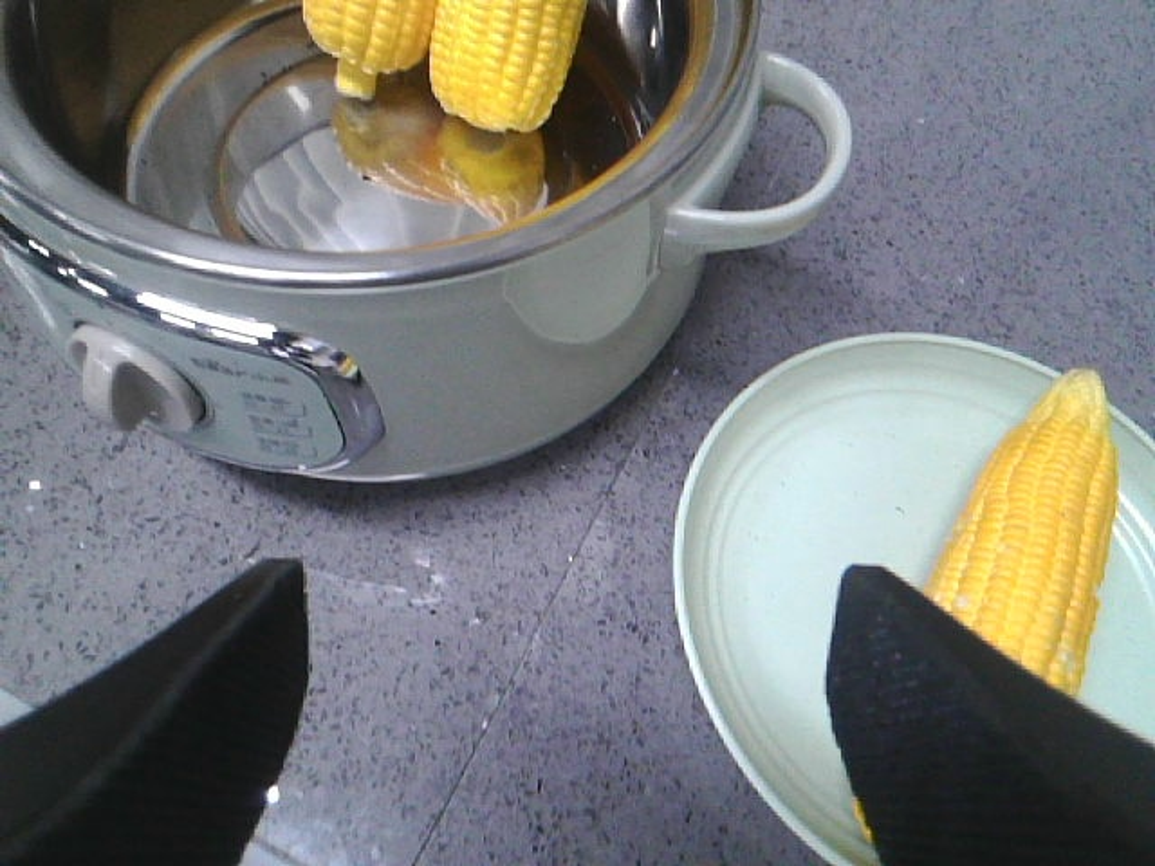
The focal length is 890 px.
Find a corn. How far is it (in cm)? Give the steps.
Location: (498, 53)
Endpoints: (430, 65), (569, 65)
Size in pixels = 569 - 430 = 139 px
Actual size ≈ 4.9 cm
Distance = focal length · actual size / size in pixels = 890 · 4.9 / 139 = 31.4 cm
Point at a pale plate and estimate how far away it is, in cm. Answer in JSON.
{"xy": [843, 460], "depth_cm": 34.2}
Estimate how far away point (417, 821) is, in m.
0.282
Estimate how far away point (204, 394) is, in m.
0.244
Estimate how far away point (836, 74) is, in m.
0.459
